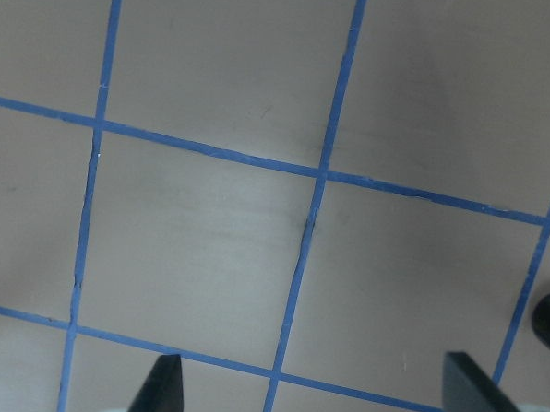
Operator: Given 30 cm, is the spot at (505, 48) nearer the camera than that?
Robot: No
